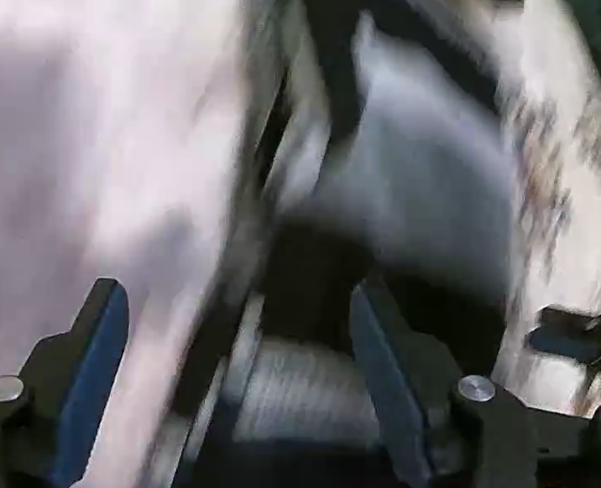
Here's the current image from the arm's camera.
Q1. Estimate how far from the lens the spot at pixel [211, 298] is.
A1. 21.7 centimeters

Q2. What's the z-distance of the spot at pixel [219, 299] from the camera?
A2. 21.7 centimeters

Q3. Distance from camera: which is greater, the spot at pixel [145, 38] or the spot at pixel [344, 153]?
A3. the spot at pixel [344, 153]

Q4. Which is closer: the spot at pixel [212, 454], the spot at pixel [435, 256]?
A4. the spot at pixel [212, 454]

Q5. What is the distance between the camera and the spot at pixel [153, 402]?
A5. 19.7 centimeters

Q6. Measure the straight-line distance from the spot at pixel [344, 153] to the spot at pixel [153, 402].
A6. 13.5 centimeters

